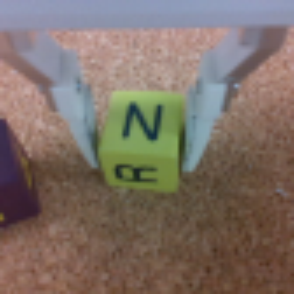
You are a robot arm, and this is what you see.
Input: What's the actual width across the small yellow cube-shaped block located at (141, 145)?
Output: 3.4 cm.
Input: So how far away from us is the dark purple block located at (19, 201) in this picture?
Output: 16.0 cm.
